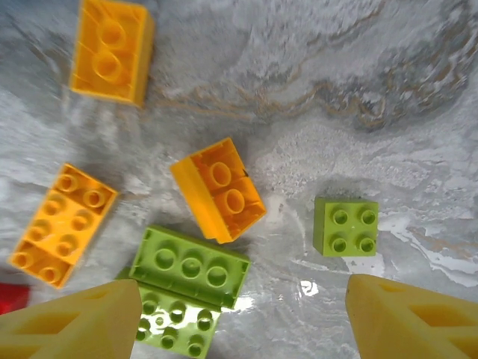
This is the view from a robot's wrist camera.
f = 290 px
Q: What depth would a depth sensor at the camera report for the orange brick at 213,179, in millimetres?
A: ~148 mm
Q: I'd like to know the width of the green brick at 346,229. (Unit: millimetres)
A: ~36 mm
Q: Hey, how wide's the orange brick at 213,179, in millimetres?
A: ~36 mm
